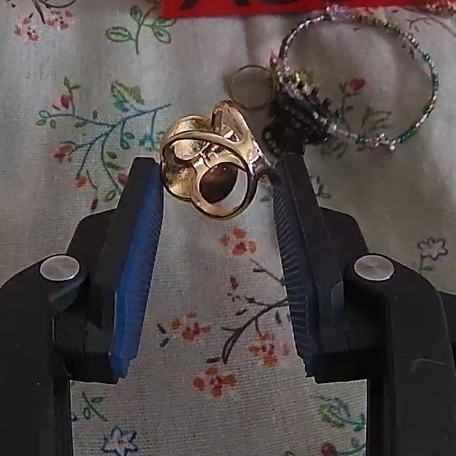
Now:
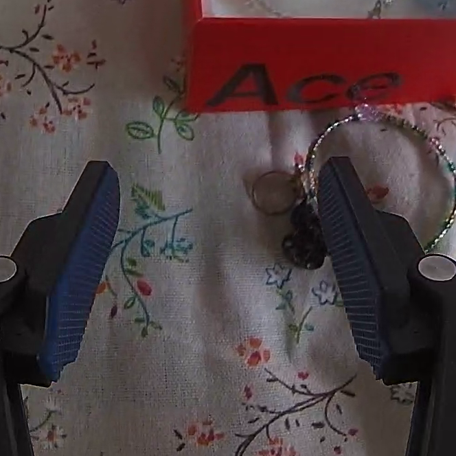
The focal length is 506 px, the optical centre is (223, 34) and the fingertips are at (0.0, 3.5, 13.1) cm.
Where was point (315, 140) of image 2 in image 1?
[288, 35]
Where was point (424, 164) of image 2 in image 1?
[399, 57]
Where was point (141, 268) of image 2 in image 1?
[121, 161]
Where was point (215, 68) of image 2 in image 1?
out of view
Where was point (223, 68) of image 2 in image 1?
out of view
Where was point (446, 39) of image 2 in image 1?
out of view
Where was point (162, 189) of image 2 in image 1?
[141, 85]
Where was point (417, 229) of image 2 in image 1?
[396, 116]
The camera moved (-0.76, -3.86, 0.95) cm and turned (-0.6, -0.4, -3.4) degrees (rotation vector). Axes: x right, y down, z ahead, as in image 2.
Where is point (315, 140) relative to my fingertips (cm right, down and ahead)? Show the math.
Same point in image 1: (288, 35)
Lens distortion: small
Without the rotation = (288, 35) rotated by (0.6, 0.4, 3.4) degrees = (292, 34)
Disparity in y = 34 − 140 = -106 px
Pixels from centre = 34 − 34 = 0 px
Depth = (focal length × move down − pixels from centre × move ahead) ÷ disparity = (506 × (-3.86) − 0 × 0.95) ÷ (-106) = (-1953.16 − 0) ÷ (-106) = -1953.16 ÷ (-106) = 18.4 cm
Right of the camera ≈ 3.5 cm
Down from the camera ≈ 4.0 cm
Offset = (right, down, depth) − fingertips = (3.5, 4.0, 18.4) − (0.0, 3.5, 13.1) = (3.5, 0.5, 5.3) cm
Between the fingers? no
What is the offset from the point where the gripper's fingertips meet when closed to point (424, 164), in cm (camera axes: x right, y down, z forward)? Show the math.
Same point in image 1: (399, 57)
Lens distortion: too large to triangulate
Depth ≈ 17.9 cm
Right of the camera ≈ 7.7 cm
Down from the camera ≈ 5.0 cm
Offset = (right, down, depth) − fingertips = (7.7, 5.0, 17.9) − (0.0, 3.5, 13.1) = (7.7, 1.5, 4.8) cm
Between the fingers? no
